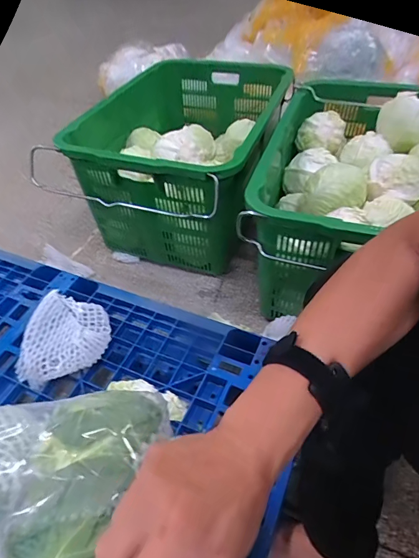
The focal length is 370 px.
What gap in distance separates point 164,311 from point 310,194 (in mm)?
394

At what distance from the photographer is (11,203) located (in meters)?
1.284

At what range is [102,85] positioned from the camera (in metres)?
2.106

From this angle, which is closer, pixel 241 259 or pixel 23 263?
pixel 23 263

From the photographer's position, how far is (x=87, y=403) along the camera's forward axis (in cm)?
41.0

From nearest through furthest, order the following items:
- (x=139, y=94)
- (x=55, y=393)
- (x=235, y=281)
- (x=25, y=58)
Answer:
(x=55, y=393)
(x=235, y=281)
(x=139, y=94)
(x=25, y=58)

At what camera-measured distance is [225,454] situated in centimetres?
27.2

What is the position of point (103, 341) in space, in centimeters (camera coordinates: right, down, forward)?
(-20.0, 11.9, 70.2)

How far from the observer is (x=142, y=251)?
1082mm

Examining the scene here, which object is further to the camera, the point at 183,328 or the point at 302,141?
the point at 302,141

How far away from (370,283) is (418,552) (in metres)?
0.543

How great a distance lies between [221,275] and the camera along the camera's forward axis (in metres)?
1.039

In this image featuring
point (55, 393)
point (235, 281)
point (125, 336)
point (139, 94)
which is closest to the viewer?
point (55, 393)

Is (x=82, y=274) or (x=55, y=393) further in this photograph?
(x=82, y=274)

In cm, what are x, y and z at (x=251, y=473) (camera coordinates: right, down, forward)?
(3.0, 13.7, 26.0)

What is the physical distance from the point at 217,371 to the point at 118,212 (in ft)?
1.769

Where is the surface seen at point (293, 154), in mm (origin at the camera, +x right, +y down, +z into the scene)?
(226, -337, 997)

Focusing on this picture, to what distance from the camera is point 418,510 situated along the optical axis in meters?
0.635

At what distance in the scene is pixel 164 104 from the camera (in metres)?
1.409

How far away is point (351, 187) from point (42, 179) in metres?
1.202

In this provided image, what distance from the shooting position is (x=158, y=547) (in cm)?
22.3

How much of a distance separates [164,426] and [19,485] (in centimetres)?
15.1

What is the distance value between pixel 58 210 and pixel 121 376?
2.749 ft
